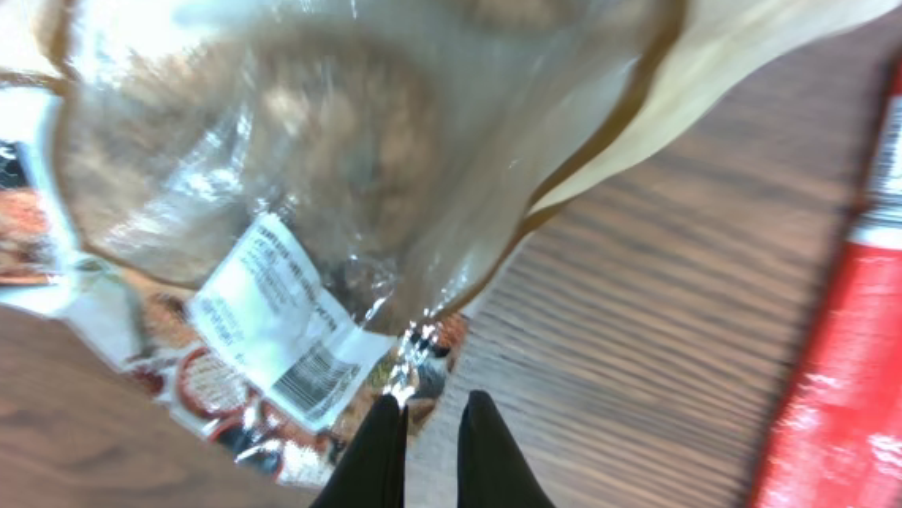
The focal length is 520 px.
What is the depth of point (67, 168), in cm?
11.8
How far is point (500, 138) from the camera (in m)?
0.118
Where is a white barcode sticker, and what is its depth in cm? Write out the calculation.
Position in the image: (269, 318)
Opposite edges: (222, 263), (359, 385)
Size in pixels = sqrt((359 - 222)**2 + (385 - 263)**2) = 183 px
True size ~ 4.5 cm
Depth = focal length * true size / size in pixels = 520 * 4.5 / 183 = 12.8 cm
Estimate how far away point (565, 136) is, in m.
0.117
